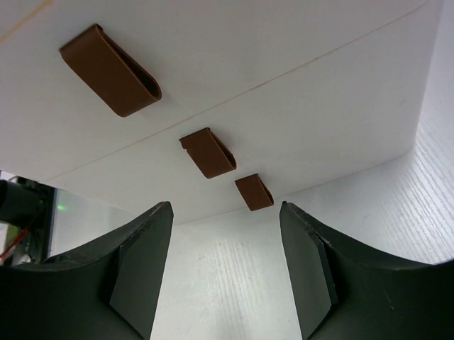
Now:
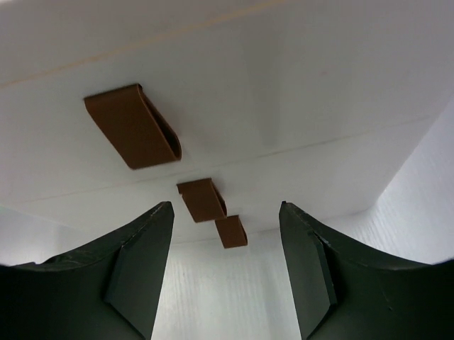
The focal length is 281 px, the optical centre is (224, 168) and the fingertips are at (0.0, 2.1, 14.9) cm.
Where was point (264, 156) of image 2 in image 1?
[250, 91]
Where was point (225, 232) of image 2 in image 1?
[247, 194]
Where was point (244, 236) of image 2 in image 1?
[268, 197]
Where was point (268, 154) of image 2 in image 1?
[254, 89]
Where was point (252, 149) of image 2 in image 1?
[234, 84]
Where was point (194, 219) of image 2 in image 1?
[205, 174]
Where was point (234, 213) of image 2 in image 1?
[251, 171]
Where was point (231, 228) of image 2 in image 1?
[252, 189]
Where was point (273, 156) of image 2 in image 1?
[260, 91]
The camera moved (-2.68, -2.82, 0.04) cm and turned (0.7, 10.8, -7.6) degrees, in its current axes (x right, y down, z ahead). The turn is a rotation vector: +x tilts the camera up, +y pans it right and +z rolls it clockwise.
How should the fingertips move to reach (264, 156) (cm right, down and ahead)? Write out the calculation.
Match in image 1: (250, 91)
Lens distortion: small
Corrected for the turn = (250, 91) rotated by (-0.7, -10.8, 7.6) degrees = (207, 95)
Shift in y = 95 - 156 = -61 px
Pixels from centre = 95 - 168 = -73 px
Depth = (focal length * move down - pixels from centre * move ahead) / shift = (281 * (-2.82) - (-73) * 0.04) / (-61) = (-792.42 - (-2.92)) / (-61) = -789.5 / (-61) = 12.9 cm
Right of the camera = (x - centre x) * depth / focal length = (264 - 224) * 12.9 / 281 = 1.8 cm
Down from the camera = (y - centre y) * depth / focal length = (156 - 168) * 12.9 / 281 = -0.6 cm
From the fingertips = (right, down, depth) - fingertips = (1.8, -0.6, 12.9) - (0.0, 2.1, 14.9) = (1.8, -2.7, -2.0) cm
Between the fingers? no
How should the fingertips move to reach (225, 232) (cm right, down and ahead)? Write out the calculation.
Match in image 1: (247, 194)
Lens distortion: small
Corrected for the turn = (247, 194) rotated by (-0.7, -10.8, 7.6) degrees = (190, 197)
Shift in x = 190 - 225 = -35 px
Pixels from centre = 190 - 224 = -34 px
Depth = (focal length * move right - pixels from centre * move ahead) / shift = (281 * (-2.68) - (-34) * 0.04) / (-35) = (-753.08 - (-1.36)) / (-35) = -751.72 / (-35) = 21.5 cm
Right of the camera = (x - centre x) * depth / focal length = (225 - 224) * 21.5 / 281 = 0.1 cm
Down from the camera = (y - centre y) * depth / focal length = (232 - 168) * 21.5 / 281 = 4.9 cm
From the fingertips = (right, down, depth) - fingertips = (0.1, 4.9, 21.5) - (0.0, 2.1, 14.9) = (0.1, 2.8, 6.6) cm
Between the fingers? no
